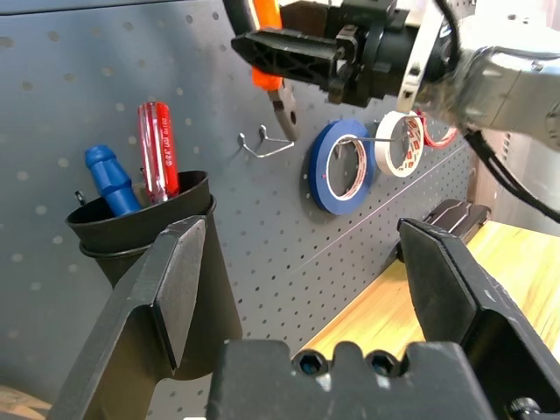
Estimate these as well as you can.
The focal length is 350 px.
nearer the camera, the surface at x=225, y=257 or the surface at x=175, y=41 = surface at x=175, y=41
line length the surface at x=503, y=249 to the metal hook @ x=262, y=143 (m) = 0.480
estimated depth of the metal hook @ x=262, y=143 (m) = 0.345
